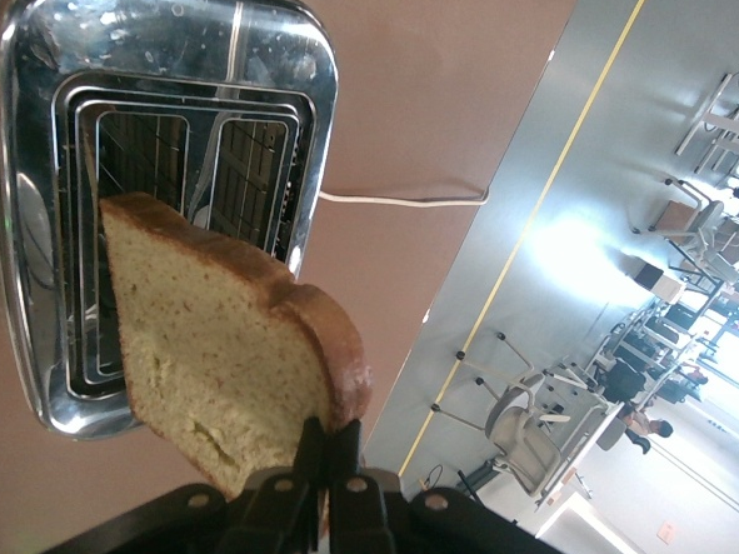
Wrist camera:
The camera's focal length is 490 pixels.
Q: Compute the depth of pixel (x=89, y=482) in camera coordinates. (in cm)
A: The depth is 54.5 cm.
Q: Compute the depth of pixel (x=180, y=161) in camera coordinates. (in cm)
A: The depth is 22.1 cm.
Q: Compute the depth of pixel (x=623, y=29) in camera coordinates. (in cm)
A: The depth is 252.1 cm.
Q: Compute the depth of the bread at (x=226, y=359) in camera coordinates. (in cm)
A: The depth is 17.3 cm.
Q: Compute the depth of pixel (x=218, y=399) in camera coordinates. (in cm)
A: The depth is 18.3 cm.
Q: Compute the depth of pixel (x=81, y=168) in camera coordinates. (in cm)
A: The depth is 19.2 cm.
